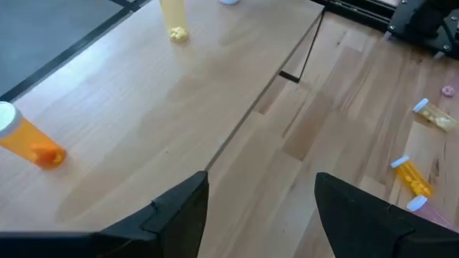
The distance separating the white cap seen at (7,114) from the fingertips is 7.1 in.
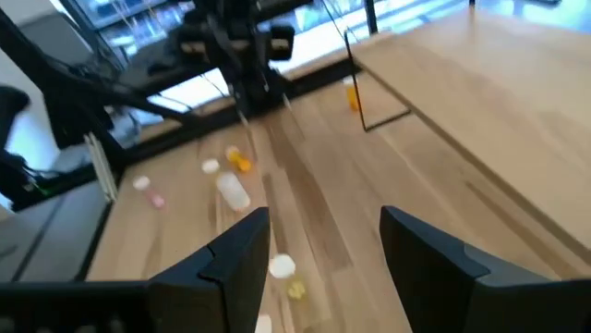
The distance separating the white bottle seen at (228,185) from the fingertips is 14.4 in.
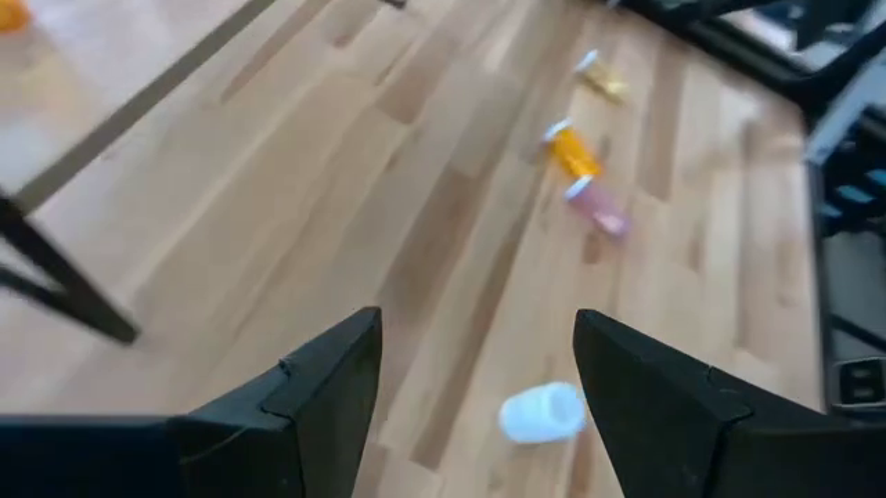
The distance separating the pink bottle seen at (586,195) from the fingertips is 13.7 in.
